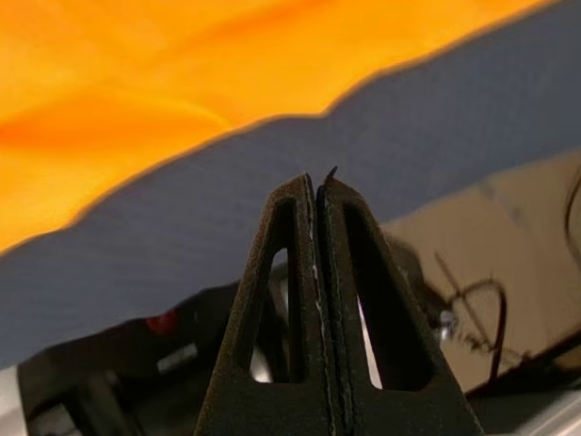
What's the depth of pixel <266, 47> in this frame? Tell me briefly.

About 8.3 in from the camera.

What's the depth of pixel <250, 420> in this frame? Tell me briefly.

About 3.1 in from the camera.

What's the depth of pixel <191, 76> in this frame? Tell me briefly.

About 8.0 in from the camera.

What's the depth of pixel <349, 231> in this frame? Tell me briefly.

About 4.5 in from the camera.

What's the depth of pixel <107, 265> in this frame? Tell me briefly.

About 8.6 in from the camera.

